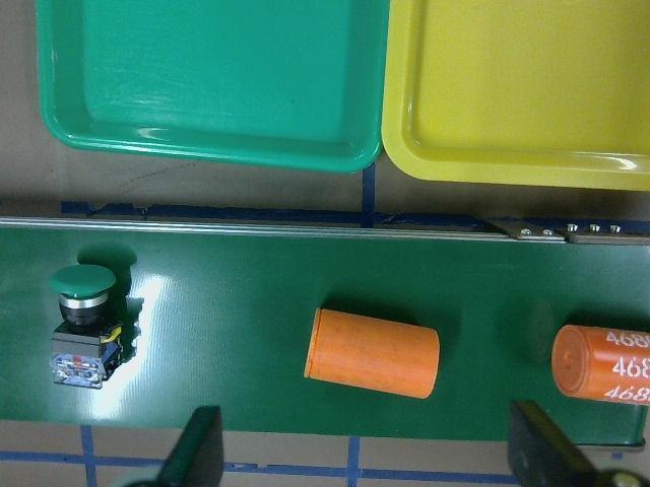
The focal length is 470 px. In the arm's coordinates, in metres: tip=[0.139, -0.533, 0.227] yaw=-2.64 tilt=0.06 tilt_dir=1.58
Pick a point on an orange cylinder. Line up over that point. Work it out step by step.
Orange cylinder: pixel (358, 350)
Where the gripper would land: (352, 290)
Error right in the picture: about 0.002 m
Error up in the picture: about -0.032 m
Picture right, in the arm's axes = (cos(yaw), sin(yaw)) = (cos(-2.64), sin(-2.64)) = (-0.877, -0.481)
Picture up, in the arm's axes = (-sin(yaw), cos(yaw)) = (0.481, -0.877)
Move = error right * picture right + error up * picture up = 0.002 * (-0.877, -0.481) + (-0.032) * (0.481, -0.877) = (-0.017, 0.027) m
Goal = tip + move = (0.139, -0.533) + (-0.017, 0.027) = (0.122, -0.506) m
Length of the move = sqrt((-0.017)^2 + 0.027^2) = 0.032 m
Lined up before moving (within 0.02 m)? 0.032 >= 0.02, so no
